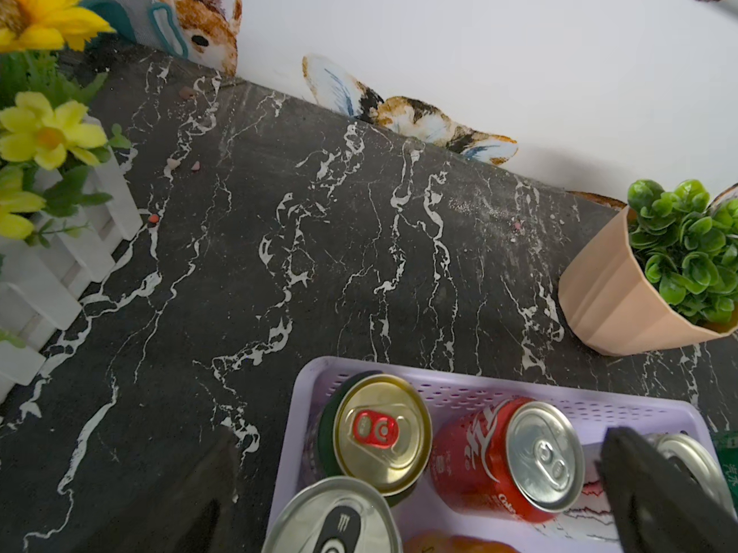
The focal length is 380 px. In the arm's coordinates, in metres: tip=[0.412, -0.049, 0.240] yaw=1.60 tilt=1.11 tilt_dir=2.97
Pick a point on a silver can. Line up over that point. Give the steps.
Silver can: at (332, 536)
Going straight down, the gripper lands at: (343, 477)
Error right in the image: about -0.003 m
Error up in the image: about -0.020 m
Image right, in the arm's axes = (cos(yaw), sin(yaw)) = (cos(1.60), sin(1.60)) = (-0.029, 1.000)
Image up, in the arm's axes = (-sin(yaw), cos(yaw)) = (-1.000, -0.029)
Move = error right * image right + error up * image up = -0.003 * (-0.029, 1.000) + (-0.020) * (-1.000, -0.029) = (0.020, -0.002) m
New position = tip + move = (0.412, -0.049) + (0.020, -0.002) = (0.432, -0.051) m
Distance to move = sqrt(0.020^2 + (-0.002)^2) = 0.02010 m
Already lined up (within 0.02 m)? 0.02010 >= 0.02, so no
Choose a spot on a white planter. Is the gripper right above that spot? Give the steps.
White planter: at (57, 281)
Going straight down, the gripper lands at: (343, 477)
Error right in the image: about -0.179 m
Error up in the image: about 0.102 m
Image right, in the arm's axes = (cos(yaw), sin(yaw)) = (cos(1.60), sin(1.60)) = (-0.029, 1.000)
Image up, in the arm's axes = (-sin(yaw), cos(yaw)) = (-1.000, -0.029)
Move = error right * image right + error up * image up = -0.179 * (-0.029, 1.000) + 0.102 * (-1.000, -0.029) = (-0.097, -0.182) m
New position = tip + move = (0.412, -0.049) + (-0.097, -0.182) = (0.315, -0.231) m
Distance to move = sqrt((-0.097)^2 + (-0.182)^2) = 0.206 m
Lined up (within 0.02 m)? 0.206 >= 0.02, so no
